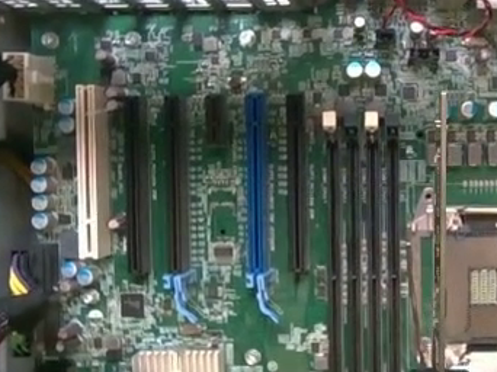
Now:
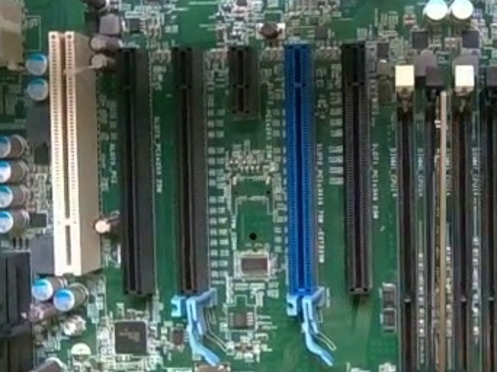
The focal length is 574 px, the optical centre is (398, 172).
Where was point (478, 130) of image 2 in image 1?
[385, 155]
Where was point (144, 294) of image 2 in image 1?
[143, 273]
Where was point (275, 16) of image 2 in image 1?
[239, 72]
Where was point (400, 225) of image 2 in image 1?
[329, 224]
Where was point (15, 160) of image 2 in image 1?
[48, 176]
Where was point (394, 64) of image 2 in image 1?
[323, 109]
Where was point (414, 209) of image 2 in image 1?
[339, 213]
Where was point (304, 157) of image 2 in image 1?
[259, 174]
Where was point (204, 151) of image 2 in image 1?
[187, 170]
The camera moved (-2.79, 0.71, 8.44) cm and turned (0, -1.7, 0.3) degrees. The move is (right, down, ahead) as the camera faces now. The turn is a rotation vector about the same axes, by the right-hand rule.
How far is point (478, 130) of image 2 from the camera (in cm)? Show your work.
Same point in image 1: (385, 155)
Lens distortion: small
Corrected for the turn = (385, 155) rotated by (0, 1.7, -0.3) degrees = (402, 155)
Shift in x = 402 - 478 = -76 px
Pixels from centre = 402 - 398 = 4 px
Depth = (focal length * move right - pixels from centre * move ahead) / shift = (574 * (-2.79) - 4 * 8.44) / (-76) = (-1601.46 - 33.76) / (-76) = -1635.22 / (-76) = 21.5 cm
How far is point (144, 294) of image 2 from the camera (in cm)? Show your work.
Same point in image 1: (143, 273)
Lens distortion: small
Corrected for the turn = (143, 273) rotated by (0, 1.7, -0.3) degrees = (164, 273)
Shift in y = 273 - 294 = -21 px
Pixels from centre = 273 - 172 = 101 px
Depth = (focal length * move down - pixels from centre * move ahead) / shift = (574 * 0.71 - 101 * 8.44) / (-21) = (407.54 - 852.44) / (-21) = -444.9 / (-21) = 21.2 cm
